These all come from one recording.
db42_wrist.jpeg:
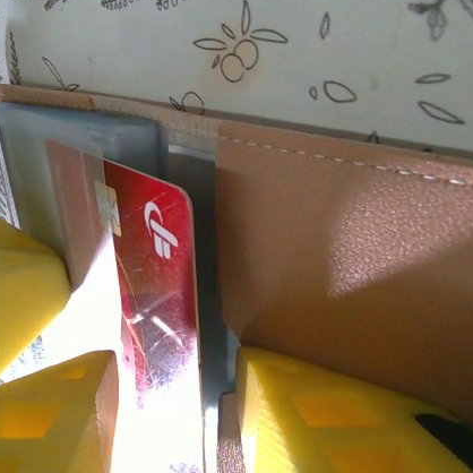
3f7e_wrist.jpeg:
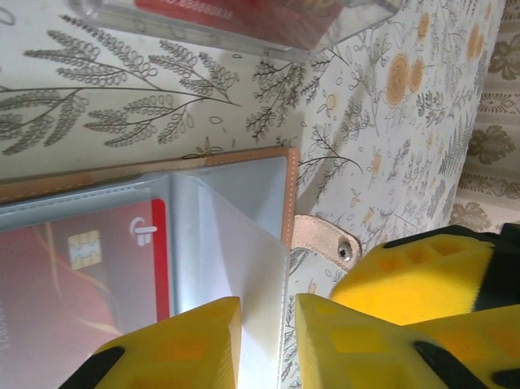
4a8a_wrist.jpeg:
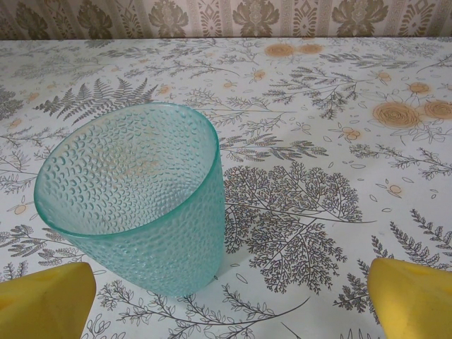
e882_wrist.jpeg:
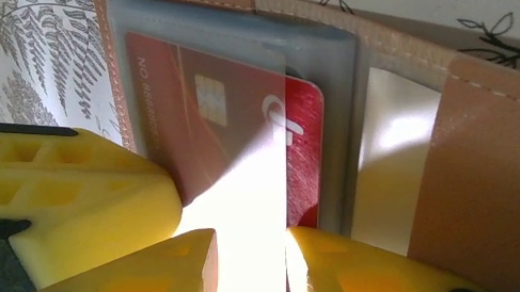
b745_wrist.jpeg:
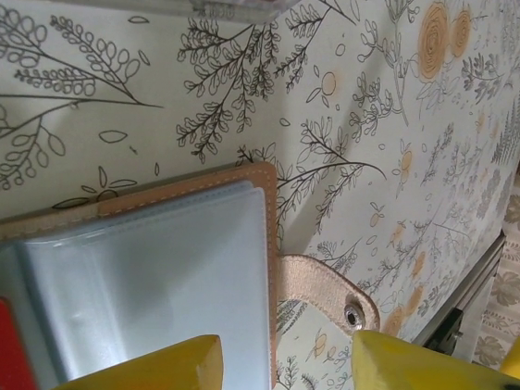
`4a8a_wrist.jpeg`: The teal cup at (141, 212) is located 10.2 cm from the end effector's fingertips.
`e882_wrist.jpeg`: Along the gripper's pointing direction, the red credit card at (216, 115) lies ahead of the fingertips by 1.1 cm.
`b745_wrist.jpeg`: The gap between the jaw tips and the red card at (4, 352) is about 6.2 cm.
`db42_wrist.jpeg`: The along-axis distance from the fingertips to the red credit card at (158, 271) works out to 0.7 cm.
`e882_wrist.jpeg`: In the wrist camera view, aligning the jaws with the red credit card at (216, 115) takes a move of 0.9 cm left and 2.7 cm up.
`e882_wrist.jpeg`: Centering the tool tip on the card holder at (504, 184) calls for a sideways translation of 3.5 cm right.
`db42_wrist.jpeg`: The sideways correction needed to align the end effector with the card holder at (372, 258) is 2.9 cm right.
